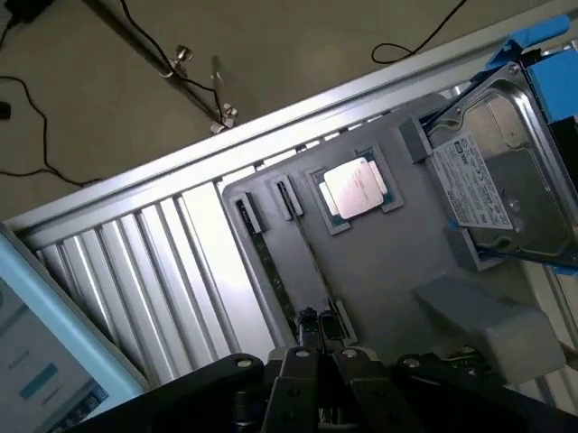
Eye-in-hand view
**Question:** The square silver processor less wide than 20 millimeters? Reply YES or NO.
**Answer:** NO

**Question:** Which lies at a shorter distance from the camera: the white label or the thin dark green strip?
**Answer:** white label

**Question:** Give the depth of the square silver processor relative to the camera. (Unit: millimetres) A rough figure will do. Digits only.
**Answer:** 286

